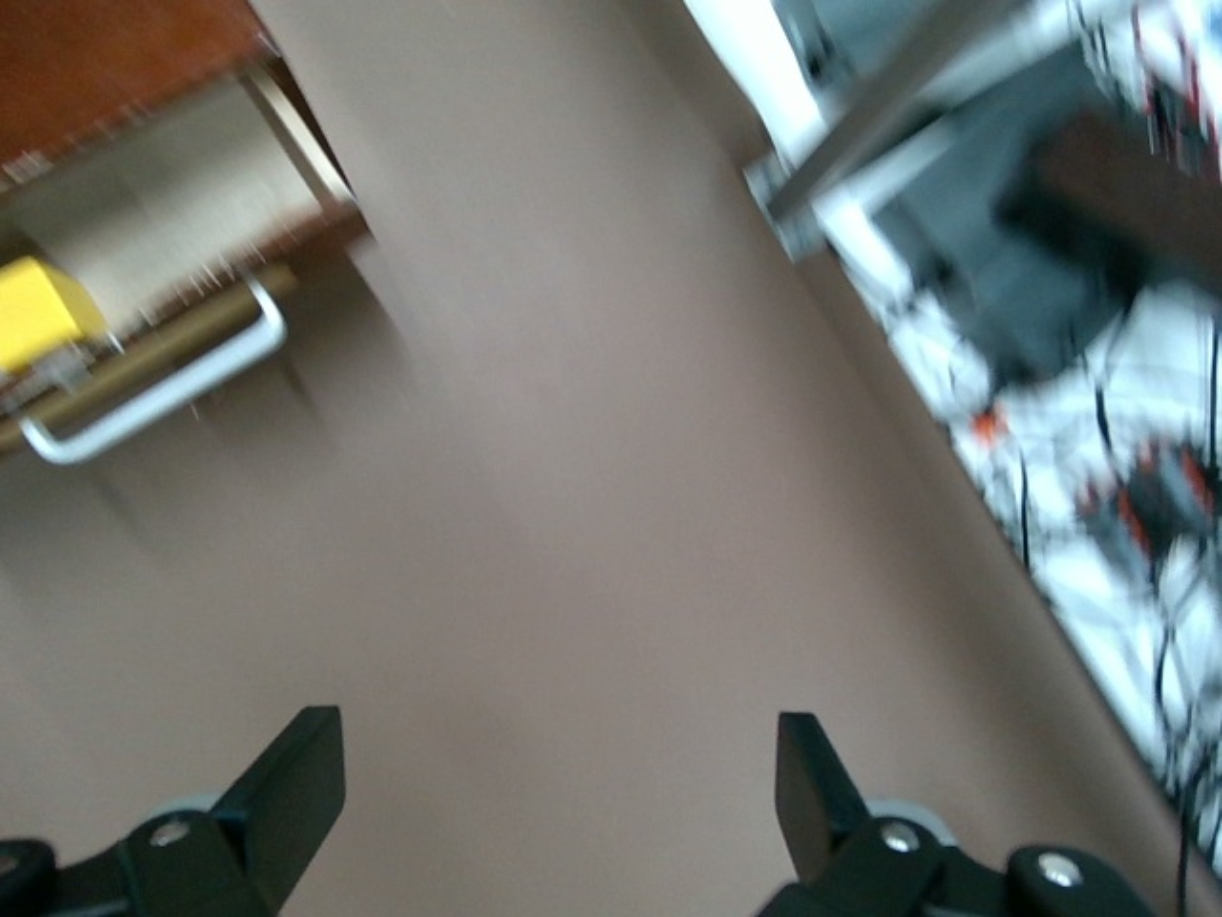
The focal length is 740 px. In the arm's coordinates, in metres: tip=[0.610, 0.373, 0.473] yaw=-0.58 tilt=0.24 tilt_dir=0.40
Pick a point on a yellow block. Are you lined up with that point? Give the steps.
Yellow block: at (48, 310)
Where the gripper would land: (522, 579)
Offset right in the picture ≈ -0.279 m
Offset up in the picture ≈ 0.174 m
Picture right, in the arm's axes = (cos(yaw), sin(yaw)) = (cos(-0.58), sin(-0.58)) = (0.836, -0.548)
Picture up, in the arm's axes = (-sin(yaw), cos(yaw)) = (0.548, 0.836)
Move = offset right × picture right + offset up × picture up = -0.279 × (0.836, -0.548) + 0.174 × (0.548, 0.836) = (-0.138, 0.298) m
New position = tip + move = (0.610, 0.373) + (-0.138, 0.298) = (0.472, 0.671) m
Distance to move = √((-0.138)² + 0.298²) = 0.328 m
Lined up (within 0.02 m)? 0.328 ≥ 0.02, so no
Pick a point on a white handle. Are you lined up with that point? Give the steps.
White handle: at (256, 342)
Where the gripper would land: (522, 579)
Offset right in the picture ≈ -0.170 m
Offset up in the picture ≈ 0.163 m
Picture right, in the arm's axes = (cos(yaw), sin(yaw)) = (cos(-0.58), sin(-0.58)) = (0.836, -0.548)
Picture up, in the arm's axes = (-sin(yaw), cos(yaw)) = (0.548, 0.836)
Move = offset right × picture right + offset up × picture up = -0.170 × (0.836, -0.548) + 0.163 × (0.548, 0.836) = (-0.053, 0.229) m
New position = tip + move = (0.610, 0.373) + (-0.053, 0.229) = (0.557, 0.602) m
Distance to move = √((-0.053)² + 0.229²) = 0.235 m
Lined up (within 0.02 m)? 0.235 ≥ 0.02, so no
